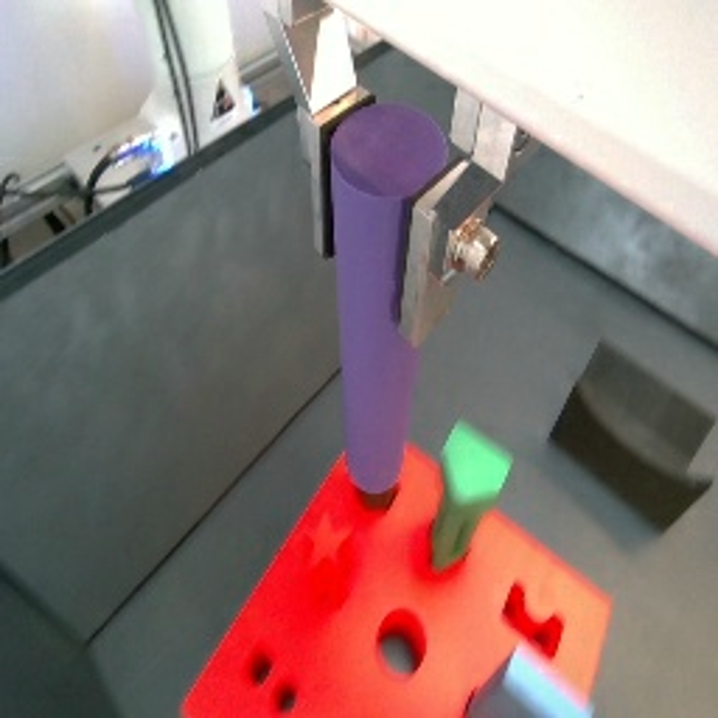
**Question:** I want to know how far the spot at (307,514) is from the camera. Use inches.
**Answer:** 15 inches

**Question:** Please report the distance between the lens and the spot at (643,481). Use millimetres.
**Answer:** 405 millimetres

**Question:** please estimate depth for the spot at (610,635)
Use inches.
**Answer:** 15 inches

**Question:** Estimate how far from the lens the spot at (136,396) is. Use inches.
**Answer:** 15 inches

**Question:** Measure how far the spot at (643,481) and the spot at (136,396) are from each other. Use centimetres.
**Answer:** 47 centimetres

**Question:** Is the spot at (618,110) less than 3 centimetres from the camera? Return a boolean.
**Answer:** false

